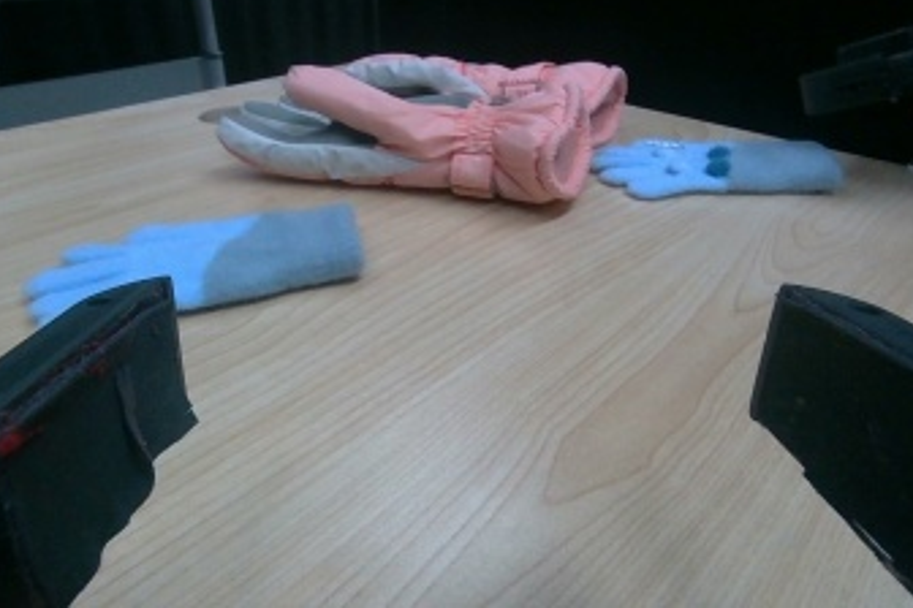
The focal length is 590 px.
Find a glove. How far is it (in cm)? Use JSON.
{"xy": [254, 256], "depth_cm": 24.5}
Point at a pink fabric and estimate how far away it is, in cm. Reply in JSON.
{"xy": [506, 153], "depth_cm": 29.1}
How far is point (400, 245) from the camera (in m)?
0.280
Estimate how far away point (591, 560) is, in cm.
14.3
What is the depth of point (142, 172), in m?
0.360
